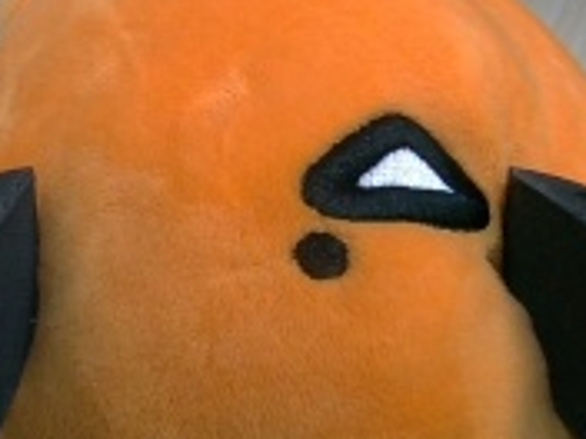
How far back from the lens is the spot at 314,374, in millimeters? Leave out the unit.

82

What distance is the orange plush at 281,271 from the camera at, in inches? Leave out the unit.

3.3

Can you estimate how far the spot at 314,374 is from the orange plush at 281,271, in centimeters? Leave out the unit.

1.2

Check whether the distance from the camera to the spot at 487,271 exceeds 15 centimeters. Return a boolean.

False

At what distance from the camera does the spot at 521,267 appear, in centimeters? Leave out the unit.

9.3

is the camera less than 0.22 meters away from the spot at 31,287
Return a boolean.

True

